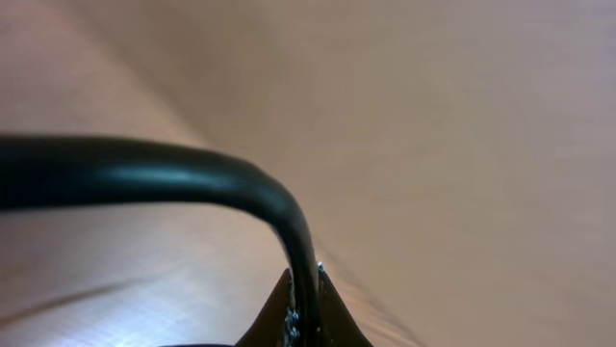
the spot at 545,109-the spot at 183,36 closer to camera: the spot at 545,109
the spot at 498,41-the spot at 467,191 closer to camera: the spot at 498,41
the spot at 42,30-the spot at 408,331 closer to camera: the spot at 42,30
